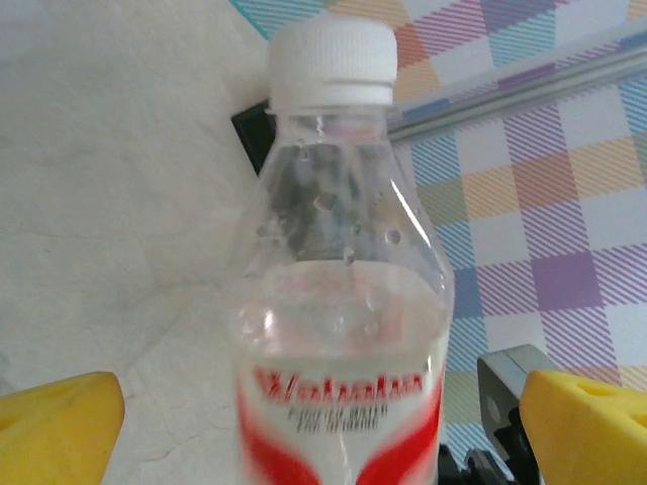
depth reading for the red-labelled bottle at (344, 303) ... 83mm
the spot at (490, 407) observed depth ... 166mm
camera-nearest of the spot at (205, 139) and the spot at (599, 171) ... the spot at (205, 139)
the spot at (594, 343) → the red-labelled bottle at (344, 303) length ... 682mm
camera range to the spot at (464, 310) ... 705mm
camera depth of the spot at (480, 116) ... 739mm
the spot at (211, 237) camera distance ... 369mm
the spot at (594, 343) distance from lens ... 602mm
